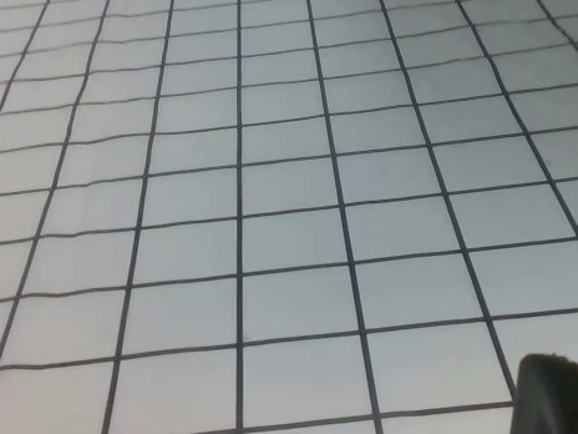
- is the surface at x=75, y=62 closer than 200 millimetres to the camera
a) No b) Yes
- a)
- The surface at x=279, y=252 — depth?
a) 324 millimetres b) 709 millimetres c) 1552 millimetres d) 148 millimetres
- a)
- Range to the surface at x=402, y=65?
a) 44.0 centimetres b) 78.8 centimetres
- a)
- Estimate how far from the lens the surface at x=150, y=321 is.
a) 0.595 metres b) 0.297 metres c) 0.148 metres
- b)
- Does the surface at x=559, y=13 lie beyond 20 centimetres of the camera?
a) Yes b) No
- a)
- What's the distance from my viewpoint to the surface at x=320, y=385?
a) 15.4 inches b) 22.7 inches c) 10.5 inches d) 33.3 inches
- c)
